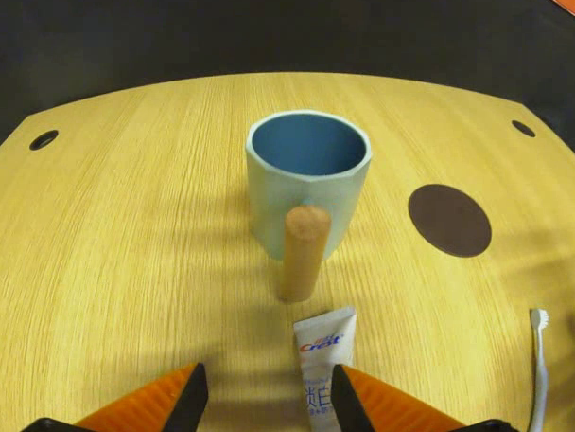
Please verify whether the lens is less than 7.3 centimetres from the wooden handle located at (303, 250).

No

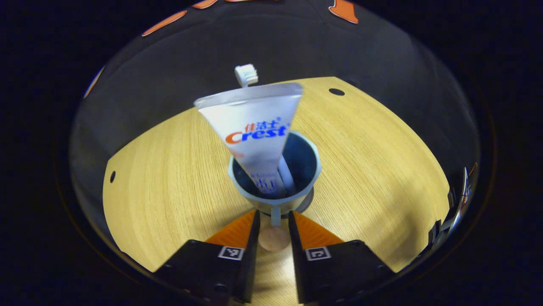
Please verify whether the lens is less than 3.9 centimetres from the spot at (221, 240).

No

